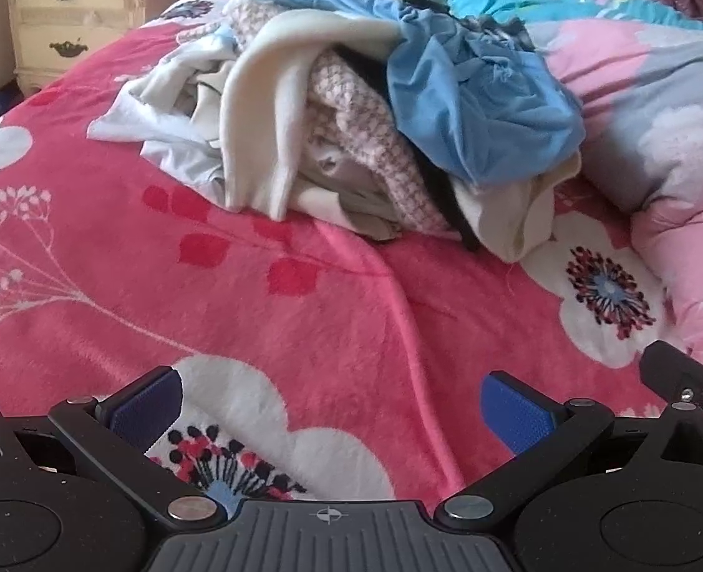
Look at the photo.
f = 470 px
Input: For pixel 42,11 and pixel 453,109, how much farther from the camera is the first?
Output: 54.6 cm
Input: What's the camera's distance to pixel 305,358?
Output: 35.7 cm
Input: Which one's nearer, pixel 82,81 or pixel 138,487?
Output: Pixel 138,487
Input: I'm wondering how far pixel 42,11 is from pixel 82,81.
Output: 76.5 cm
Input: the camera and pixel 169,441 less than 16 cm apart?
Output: No
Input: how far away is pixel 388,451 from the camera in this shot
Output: 31.6 cm
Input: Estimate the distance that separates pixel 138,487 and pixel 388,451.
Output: 27.1 cm
